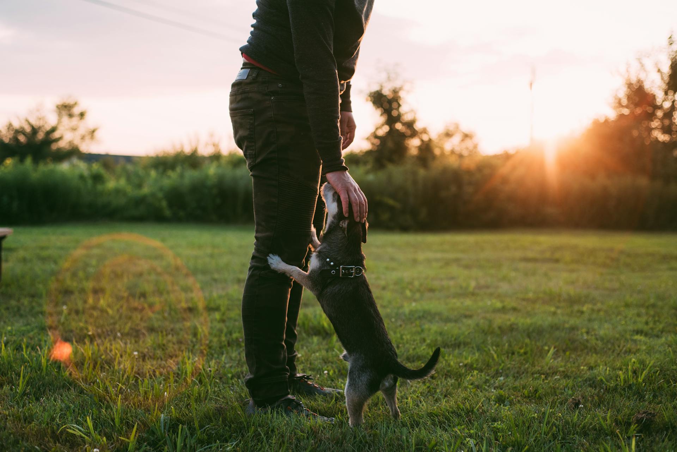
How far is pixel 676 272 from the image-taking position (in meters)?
7.72

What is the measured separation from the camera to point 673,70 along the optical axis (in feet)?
35.1

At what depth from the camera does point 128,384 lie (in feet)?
8.75

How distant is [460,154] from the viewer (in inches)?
988

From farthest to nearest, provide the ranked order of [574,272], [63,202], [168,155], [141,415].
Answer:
[168,155]
[63,202]
[574,272]
[141,415]

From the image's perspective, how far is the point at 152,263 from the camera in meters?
7.41

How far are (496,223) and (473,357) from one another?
16255 millimetres

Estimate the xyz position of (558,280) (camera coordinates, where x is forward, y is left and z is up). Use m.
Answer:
(6.81, -3.08, -0.76)

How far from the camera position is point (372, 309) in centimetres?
242

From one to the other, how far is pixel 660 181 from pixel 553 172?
504 cm

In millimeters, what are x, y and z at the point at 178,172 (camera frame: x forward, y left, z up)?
(20766, 6812, 2298)

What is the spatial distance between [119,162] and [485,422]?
36720mm

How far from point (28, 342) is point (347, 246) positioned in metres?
2.44

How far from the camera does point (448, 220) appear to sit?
712 inches

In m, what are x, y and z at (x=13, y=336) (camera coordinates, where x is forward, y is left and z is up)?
(3.47, 2.32, -0.79)

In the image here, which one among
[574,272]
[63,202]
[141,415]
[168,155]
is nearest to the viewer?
[141,415]

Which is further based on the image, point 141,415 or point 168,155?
point 168,155

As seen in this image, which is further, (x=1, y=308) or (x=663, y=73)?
(x=663, y=73)

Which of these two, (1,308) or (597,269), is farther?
(597,269)

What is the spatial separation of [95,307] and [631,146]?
1006 inches

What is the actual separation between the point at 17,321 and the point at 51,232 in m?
9.95

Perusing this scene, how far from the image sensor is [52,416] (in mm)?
2213

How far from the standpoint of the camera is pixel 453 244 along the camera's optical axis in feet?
38.9
